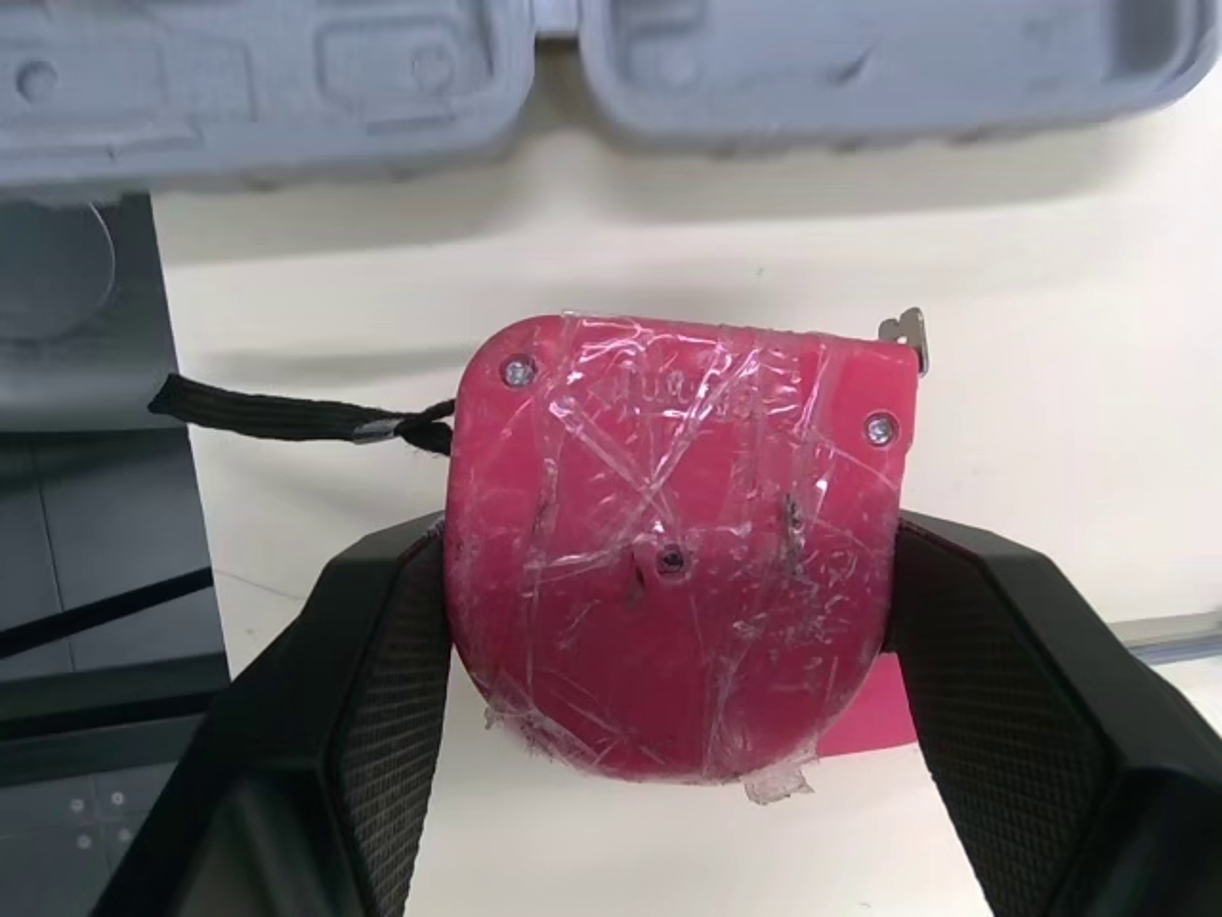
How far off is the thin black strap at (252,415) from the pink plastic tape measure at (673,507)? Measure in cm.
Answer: Close to 9.4 cm.
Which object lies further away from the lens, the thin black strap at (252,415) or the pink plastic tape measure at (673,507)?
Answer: The thin black strap, I'd say.
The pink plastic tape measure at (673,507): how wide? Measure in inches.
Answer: Approximately 2.1 in.
